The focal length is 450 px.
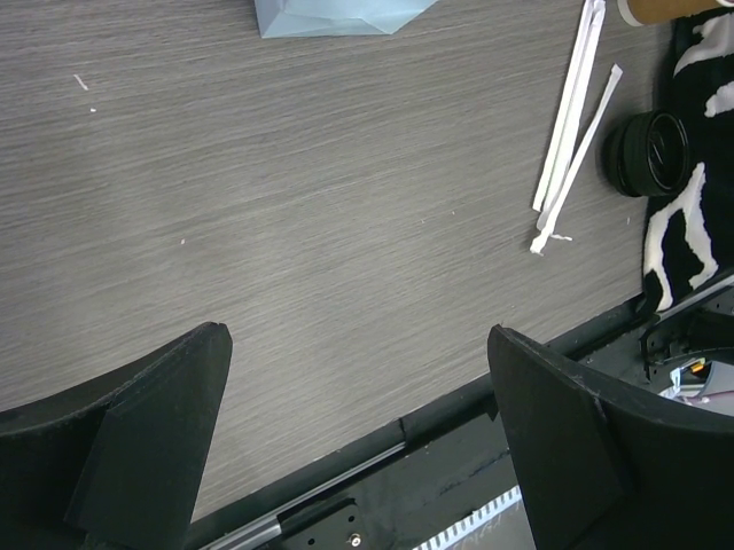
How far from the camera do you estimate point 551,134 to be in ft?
1.514

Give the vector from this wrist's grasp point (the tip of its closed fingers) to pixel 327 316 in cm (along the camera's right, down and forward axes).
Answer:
(-3.1, 1.5, 23.5)

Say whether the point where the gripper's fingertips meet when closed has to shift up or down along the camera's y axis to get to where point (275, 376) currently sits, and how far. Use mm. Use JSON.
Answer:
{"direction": "down", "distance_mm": 64}

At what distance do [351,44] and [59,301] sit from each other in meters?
0.290

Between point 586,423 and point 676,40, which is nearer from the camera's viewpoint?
point 586,423

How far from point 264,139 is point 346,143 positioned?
6.8cm

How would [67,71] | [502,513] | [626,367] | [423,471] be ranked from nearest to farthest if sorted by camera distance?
[67,71]
[423,471]
[502,513]
[626,367]

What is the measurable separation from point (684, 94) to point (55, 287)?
0.624 metres

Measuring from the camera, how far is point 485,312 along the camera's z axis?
0.457 m

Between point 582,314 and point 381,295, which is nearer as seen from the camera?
point 381,295

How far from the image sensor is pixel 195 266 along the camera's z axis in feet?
1.097

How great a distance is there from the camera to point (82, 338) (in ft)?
1.015

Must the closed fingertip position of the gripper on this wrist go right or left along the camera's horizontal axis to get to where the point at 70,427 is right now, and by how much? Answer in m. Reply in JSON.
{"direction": "left", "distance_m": 0.042}

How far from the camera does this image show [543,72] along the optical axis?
1.465ft

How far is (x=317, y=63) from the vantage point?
0.352 meters

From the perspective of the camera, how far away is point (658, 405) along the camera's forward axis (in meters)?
0.079

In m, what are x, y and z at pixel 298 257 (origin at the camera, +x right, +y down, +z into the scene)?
(-0.056, -0.016, 0.367)

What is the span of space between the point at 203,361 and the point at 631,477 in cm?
10.3

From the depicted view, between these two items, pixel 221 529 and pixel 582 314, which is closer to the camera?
pixel 221 529

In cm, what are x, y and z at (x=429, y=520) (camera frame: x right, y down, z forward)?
(6.3, 25.0, 45.8)

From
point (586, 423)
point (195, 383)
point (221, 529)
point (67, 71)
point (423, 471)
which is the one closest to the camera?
point (586, 423)

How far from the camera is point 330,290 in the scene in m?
0.383

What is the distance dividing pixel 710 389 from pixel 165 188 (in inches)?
29.85

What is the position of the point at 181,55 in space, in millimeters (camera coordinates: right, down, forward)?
(-130, -155, 312)

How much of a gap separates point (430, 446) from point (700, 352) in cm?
39.6

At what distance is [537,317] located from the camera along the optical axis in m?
0.489

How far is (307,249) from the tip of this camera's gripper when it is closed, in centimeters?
22.8
